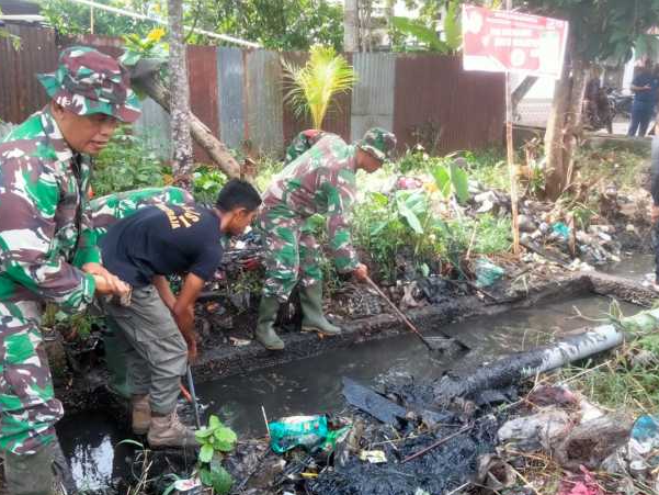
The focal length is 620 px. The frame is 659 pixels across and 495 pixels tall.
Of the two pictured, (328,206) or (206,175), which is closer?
(328,206)

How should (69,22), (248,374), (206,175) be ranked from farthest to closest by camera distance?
(69,22)
(206,175)
(248,374)

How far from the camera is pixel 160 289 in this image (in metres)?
3.80

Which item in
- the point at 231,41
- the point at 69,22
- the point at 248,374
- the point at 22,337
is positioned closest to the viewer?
the point at 22,337

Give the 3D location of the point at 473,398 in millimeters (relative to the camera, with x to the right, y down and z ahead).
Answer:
(929, 978, 3988)

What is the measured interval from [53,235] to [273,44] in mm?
11112

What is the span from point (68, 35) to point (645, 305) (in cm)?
758

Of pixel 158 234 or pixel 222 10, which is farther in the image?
pixel 222 10

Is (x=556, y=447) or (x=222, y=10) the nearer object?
(x=556, y=447)

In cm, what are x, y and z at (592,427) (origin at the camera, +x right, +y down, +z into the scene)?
(131, 89, 304)

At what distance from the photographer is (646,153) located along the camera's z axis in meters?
10.9

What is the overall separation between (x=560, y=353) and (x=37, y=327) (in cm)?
327

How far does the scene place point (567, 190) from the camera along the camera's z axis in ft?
28.2

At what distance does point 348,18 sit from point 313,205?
7242mm

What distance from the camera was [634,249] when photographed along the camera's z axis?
27.3 feet

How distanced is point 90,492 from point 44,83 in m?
2.13

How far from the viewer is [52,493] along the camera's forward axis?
8.65 ft

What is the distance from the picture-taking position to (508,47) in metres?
6.53

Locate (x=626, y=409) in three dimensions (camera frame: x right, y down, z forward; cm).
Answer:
(173, 94, 355)

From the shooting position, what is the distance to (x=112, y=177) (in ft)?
19.2

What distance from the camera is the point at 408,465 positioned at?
3.15 m

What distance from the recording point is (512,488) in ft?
9.56

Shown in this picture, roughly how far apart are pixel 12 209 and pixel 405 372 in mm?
3337
